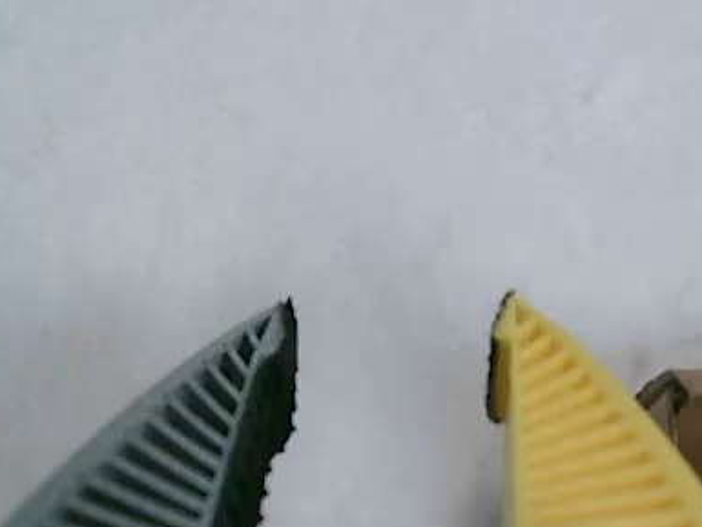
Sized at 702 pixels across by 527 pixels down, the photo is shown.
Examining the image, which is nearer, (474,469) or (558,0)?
(474,469)

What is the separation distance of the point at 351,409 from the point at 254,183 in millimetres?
75

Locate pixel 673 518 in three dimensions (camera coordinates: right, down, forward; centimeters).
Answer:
(3.4, 2.7, 8.8)

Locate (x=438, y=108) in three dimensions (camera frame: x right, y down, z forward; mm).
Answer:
(28, -49, 256)

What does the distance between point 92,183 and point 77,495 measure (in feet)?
0.551

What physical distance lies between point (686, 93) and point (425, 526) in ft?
0.511

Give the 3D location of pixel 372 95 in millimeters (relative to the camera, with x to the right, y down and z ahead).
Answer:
(7, -54, 259)

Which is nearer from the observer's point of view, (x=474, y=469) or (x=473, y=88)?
(x=474, y=469)

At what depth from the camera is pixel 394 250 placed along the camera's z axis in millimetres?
230

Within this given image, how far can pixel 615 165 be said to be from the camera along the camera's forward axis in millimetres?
242

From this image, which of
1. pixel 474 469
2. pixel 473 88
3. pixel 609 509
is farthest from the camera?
pixel 473 88

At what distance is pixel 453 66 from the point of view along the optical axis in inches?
10.41

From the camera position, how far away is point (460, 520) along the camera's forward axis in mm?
195

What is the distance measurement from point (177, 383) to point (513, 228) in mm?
143

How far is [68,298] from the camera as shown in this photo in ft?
0.742

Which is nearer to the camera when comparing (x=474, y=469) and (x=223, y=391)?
(x=223, y=391)

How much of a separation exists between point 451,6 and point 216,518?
0.224 m

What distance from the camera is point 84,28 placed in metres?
0.278

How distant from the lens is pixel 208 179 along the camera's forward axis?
24.5 cm

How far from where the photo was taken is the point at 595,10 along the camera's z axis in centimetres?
27.5

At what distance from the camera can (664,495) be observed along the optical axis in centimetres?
9.1

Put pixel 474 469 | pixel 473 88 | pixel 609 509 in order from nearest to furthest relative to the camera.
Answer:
pixel 609 509 < pixel 474 469 < pixel 473 88

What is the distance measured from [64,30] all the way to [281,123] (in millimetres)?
87
